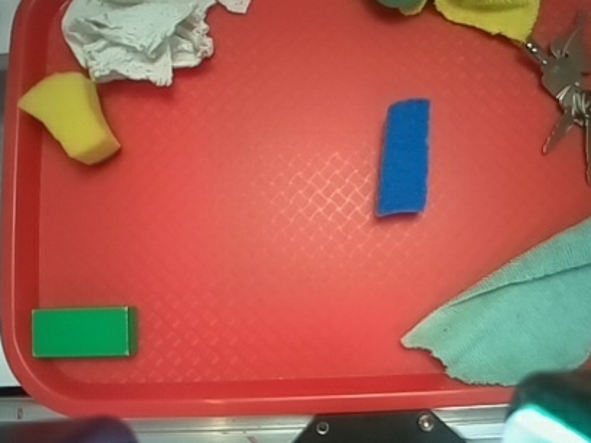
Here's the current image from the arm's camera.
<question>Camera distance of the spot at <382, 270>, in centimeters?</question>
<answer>31.1 cm</answer>
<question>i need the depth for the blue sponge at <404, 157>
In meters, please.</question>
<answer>0.316 m</answer>
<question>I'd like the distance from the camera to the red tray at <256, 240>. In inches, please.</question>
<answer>12.6 in</answer>
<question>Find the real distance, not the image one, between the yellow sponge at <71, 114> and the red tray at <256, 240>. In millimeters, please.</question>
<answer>146 mm</answer>
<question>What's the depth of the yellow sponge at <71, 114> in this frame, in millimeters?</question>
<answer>326 mm</answer>
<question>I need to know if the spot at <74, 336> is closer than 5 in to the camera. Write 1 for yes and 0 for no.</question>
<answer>0</answer>
